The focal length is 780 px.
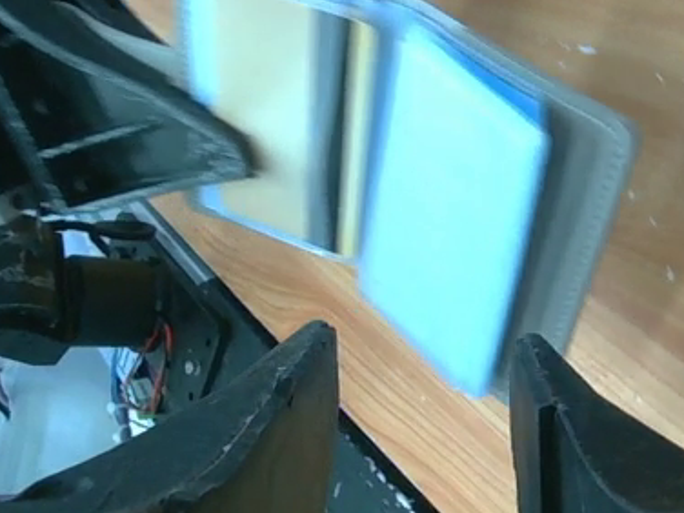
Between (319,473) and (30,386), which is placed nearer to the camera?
(319,473)

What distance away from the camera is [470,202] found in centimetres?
19.9

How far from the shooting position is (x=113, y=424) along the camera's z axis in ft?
2.110

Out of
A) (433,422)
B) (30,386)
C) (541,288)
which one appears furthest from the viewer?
(30,386)

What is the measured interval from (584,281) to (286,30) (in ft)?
0.367

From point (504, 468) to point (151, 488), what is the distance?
271 millimetres

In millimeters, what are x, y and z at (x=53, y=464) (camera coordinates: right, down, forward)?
(-255, 187, 746)

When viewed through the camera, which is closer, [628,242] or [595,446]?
[595,446]

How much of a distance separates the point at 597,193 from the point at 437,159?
0.047 meters

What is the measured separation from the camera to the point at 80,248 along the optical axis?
62.3 centimetres

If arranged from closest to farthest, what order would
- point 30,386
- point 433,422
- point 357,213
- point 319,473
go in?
point 319,473 → point 357,213 → point 433,422 → point 30,386

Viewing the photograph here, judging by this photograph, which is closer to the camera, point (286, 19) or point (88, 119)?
point (286, 19)

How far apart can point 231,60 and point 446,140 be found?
0.081 metres

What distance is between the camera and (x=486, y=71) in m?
0.188

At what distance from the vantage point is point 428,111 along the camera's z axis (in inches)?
8.09

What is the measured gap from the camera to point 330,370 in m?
0.139

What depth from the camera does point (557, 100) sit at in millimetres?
175

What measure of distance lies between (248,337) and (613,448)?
42.3 centimetres

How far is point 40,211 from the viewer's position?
30.1cm

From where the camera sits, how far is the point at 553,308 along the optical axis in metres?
0.201

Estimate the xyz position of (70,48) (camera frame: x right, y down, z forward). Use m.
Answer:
(-0.087, -0.068, 0.266)

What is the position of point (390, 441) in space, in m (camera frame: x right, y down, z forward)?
(0.025, 0.091, 0.385)

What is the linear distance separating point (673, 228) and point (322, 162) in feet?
0.421
